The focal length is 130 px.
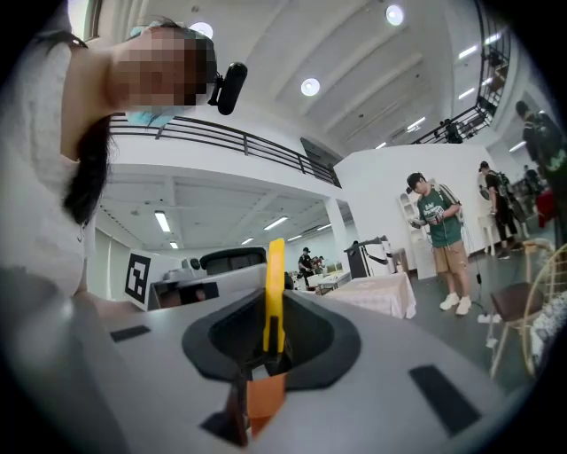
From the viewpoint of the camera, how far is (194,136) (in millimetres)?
1832

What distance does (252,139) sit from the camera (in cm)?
257.0

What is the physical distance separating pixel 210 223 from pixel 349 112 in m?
6.120

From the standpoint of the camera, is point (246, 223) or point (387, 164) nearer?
point (387, 164)

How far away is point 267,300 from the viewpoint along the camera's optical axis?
0.098 m

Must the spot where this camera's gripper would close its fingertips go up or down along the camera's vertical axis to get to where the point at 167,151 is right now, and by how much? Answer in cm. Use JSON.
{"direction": "up", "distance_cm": 105.1}

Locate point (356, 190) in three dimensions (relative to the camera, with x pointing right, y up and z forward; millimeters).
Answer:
(2140, 988, 3260)

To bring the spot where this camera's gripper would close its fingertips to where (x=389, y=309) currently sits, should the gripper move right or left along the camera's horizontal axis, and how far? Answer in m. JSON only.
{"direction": "right", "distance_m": 0.729}

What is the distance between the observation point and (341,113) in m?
3.727

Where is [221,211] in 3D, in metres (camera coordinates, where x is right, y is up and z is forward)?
(-1.437, 0.383, 3.236)

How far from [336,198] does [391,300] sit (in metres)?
3.030

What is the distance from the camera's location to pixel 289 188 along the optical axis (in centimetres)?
246.8

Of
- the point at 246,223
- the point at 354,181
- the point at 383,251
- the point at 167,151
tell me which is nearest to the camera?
the point at 167,151

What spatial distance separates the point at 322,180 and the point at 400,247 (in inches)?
104.19

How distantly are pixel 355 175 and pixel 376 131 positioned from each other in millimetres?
3430

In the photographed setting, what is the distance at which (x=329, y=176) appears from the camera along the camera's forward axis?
391.6cm

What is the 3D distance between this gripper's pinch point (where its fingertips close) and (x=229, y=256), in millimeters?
393

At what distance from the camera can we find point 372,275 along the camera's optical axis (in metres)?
1.889

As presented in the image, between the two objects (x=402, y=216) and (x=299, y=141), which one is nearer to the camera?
(x=402, y=216)

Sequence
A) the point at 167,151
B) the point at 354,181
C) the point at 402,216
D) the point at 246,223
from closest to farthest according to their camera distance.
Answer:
the point at 167,151 → the point at 402,216 → the point at 354,181 → the point at 246,223

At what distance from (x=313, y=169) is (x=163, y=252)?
5.957m

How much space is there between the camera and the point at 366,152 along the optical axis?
301.2cm

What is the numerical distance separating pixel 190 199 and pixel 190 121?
1513 mm

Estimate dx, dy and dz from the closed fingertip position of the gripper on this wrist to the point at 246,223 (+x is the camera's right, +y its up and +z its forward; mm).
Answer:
(-965, 165, 4022)

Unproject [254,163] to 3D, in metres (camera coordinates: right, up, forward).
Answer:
(-0.382, 1.046, 2.085)

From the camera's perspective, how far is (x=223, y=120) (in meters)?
2.358
